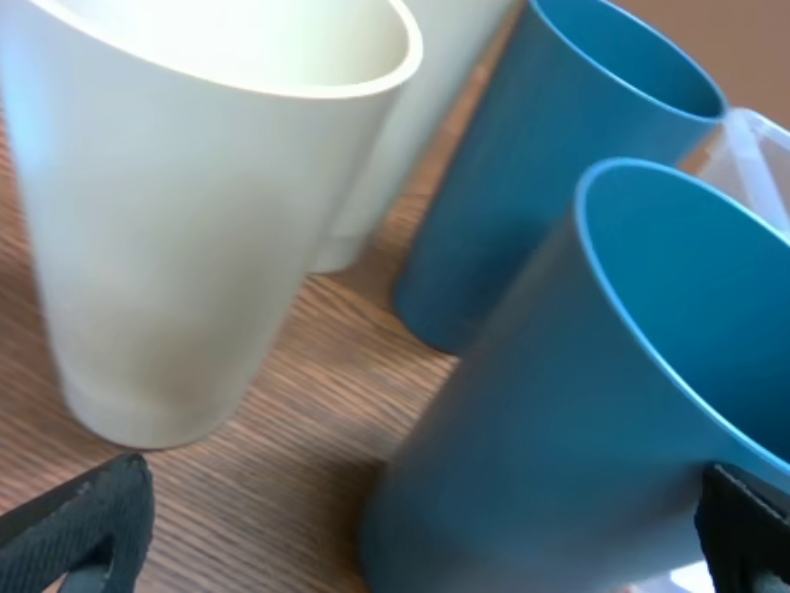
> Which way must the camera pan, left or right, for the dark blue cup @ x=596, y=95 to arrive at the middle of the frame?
right
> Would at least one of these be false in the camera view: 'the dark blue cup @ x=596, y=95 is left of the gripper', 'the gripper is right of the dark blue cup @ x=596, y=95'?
yes
